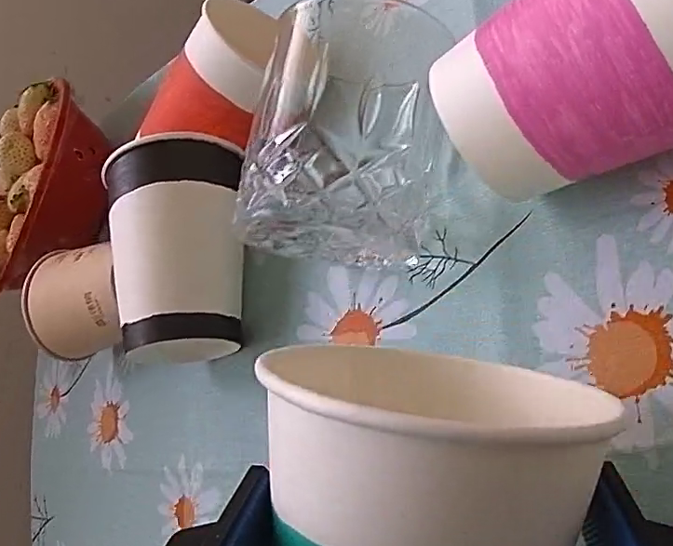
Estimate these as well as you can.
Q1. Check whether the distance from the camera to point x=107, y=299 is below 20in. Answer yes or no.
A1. yes

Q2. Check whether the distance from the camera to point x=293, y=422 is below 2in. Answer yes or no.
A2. no

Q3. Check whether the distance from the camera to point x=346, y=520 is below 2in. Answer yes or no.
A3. no

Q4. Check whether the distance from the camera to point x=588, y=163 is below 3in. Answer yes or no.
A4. no

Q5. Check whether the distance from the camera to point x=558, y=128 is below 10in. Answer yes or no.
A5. yes

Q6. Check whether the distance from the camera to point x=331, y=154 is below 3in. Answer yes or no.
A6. no

